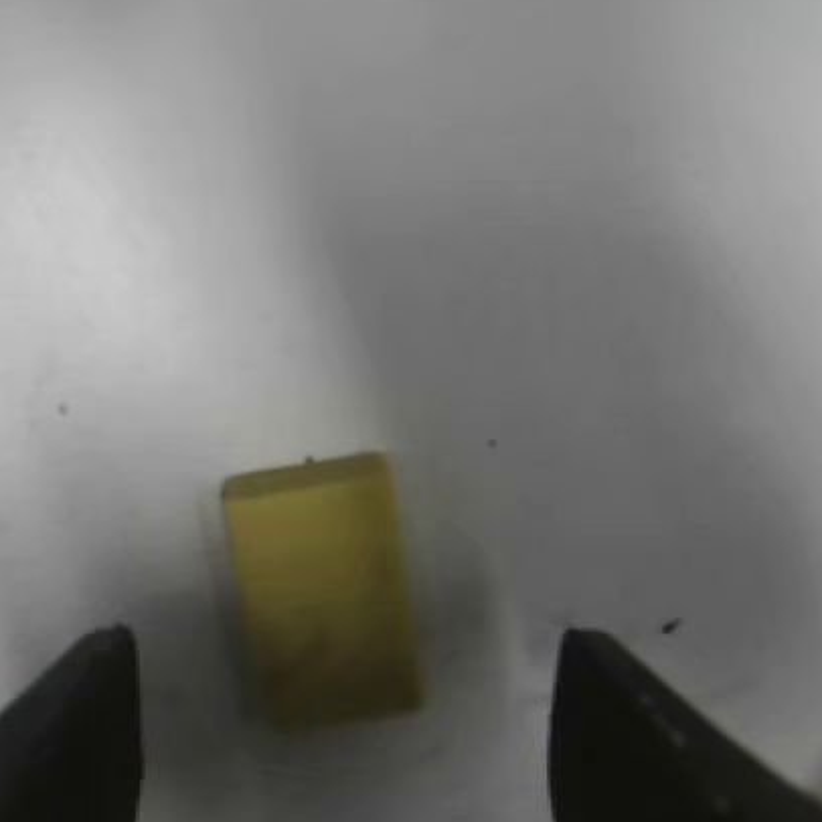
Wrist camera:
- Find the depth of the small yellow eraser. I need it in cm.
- The depth is 13.3 cm.
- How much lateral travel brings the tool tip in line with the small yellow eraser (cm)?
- Should be 0.3 cm left.
